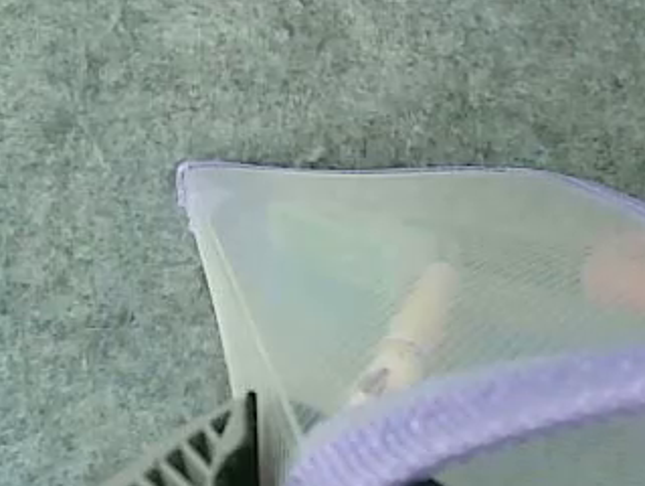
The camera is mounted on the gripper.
If I'm looking through this camera, how far away is pixel (502,250), in cm? Just the number.
=> 24.4
Pixel (595,124) and pixel (366,128): distance, in cm? Just the number.
=> 6.9
Can you tell how far pixel (39,478) is from the camera, in cm? Just the number.
=> 24.3
Estimate the distance between the camera and pixel (49,476). Give it in cm. Just the number.
=> 24.3
Work out how far pixel (120,367) is from the camera's viewpoint. Give it in cm. Just the number.
=> 25.0
Camera-to-pixel (366,128) range, in cm? Just the number.
=> 26.8
